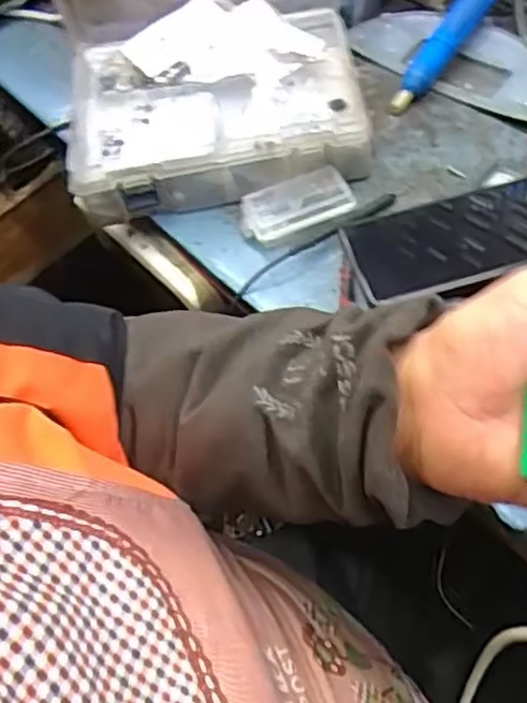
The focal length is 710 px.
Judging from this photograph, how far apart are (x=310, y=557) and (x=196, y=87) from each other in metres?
0.396

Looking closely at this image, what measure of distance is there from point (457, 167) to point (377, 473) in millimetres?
374

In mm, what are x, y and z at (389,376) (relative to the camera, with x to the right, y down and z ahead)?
(53, 10, 290)

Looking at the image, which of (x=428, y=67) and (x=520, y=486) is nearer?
(x=520, y=486)

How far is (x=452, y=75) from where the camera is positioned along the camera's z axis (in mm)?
647

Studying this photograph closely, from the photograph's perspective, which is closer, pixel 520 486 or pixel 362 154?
pixel 520 486

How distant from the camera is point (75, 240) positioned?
0.848m

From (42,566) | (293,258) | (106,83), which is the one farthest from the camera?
(106,83)

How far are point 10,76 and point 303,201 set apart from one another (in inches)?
14.89

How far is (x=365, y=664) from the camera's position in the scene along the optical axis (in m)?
0.409

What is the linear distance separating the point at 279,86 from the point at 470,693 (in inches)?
19.42

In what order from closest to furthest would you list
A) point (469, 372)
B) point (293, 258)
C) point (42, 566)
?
point (42, 566) < point (469, 372) < point (293, 258)

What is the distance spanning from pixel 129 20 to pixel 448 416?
522 millimetres

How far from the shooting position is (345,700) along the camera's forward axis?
0.373 m

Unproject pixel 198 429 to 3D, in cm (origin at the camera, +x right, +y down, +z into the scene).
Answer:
(-3.1, 3.9, 36.5)

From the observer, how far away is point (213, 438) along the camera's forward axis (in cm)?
35.9

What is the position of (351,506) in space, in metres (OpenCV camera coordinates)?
(0.041, 0.070, 0.324)

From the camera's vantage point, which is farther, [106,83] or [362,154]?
[106,83]

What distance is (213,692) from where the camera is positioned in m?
0.266

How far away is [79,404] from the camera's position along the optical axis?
371 mm

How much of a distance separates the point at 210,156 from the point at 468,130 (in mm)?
231

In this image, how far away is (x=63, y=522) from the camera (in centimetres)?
26.8

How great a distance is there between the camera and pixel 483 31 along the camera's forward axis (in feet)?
2.150
